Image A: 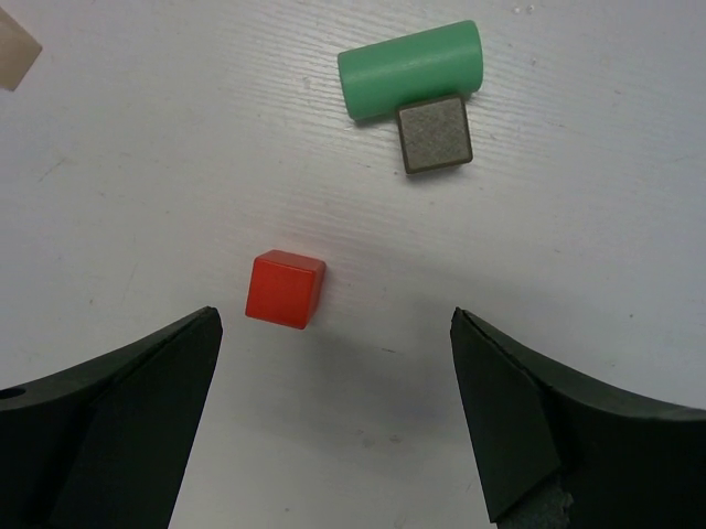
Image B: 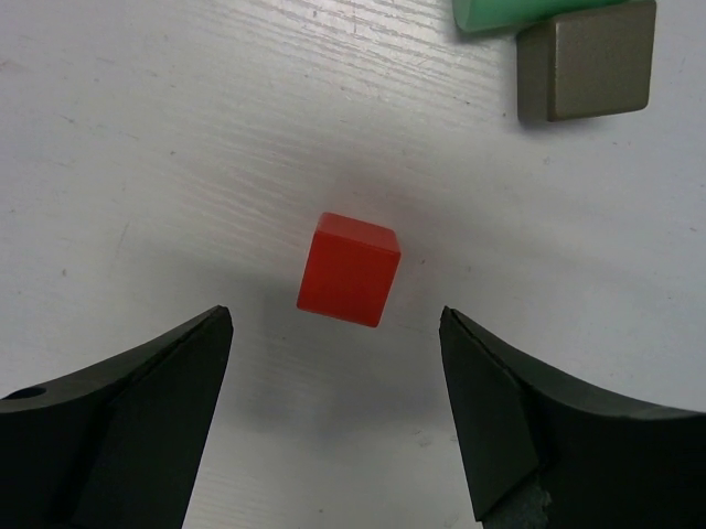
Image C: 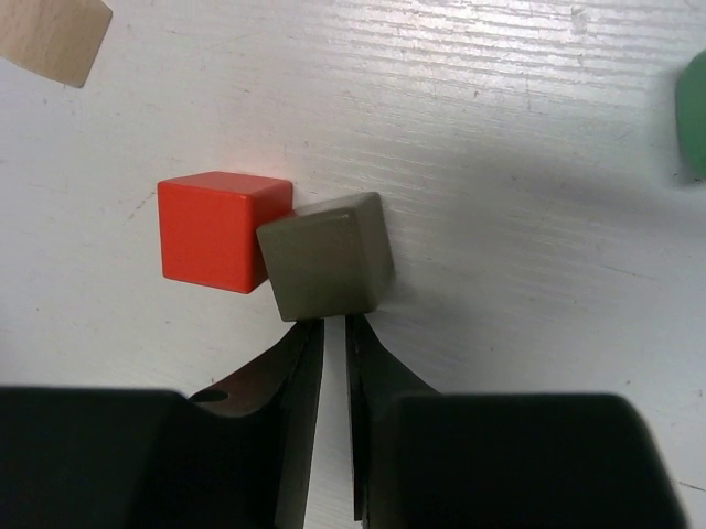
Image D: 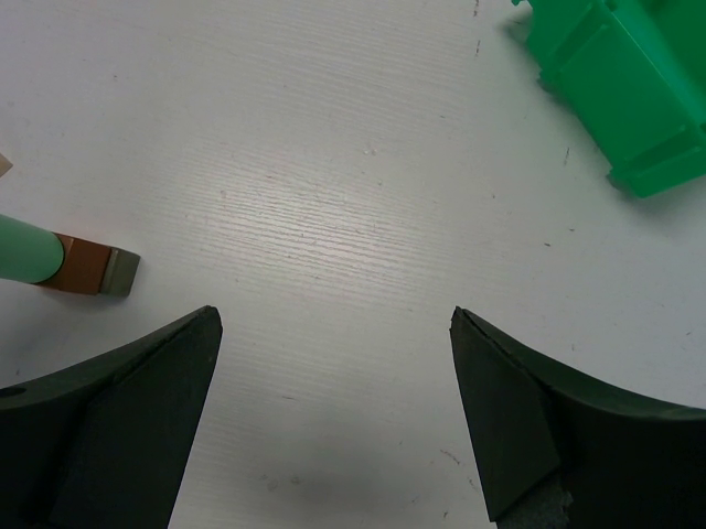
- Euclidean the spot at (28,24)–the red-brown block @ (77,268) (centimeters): 20
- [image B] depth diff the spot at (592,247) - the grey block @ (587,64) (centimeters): 5
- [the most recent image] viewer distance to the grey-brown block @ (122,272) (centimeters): 27
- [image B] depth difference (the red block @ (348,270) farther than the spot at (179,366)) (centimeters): 4
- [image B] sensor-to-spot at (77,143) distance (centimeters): 16
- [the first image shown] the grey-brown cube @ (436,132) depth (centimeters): 18
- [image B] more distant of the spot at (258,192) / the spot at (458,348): spot at (258,192)
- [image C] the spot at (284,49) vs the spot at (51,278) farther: spot at (51,278)
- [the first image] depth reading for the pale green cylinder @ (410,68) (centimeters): 18
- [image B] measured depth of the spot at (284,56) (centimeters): 15
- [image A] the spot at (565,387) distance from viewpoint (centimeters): 8
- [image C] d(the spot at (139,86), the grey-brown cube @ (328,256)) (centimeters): 9
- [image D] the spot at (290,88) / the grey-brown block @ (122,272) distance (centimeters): 17
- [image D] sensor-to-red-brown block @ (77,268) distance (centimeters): 24
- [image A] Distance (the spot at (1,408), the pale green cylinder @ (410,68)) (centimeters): 18
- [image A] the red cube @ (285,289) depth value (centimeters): 20
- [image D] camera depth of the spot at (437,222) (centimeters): 30
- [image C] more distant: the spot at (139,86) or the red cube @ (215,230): spot at (139,86)
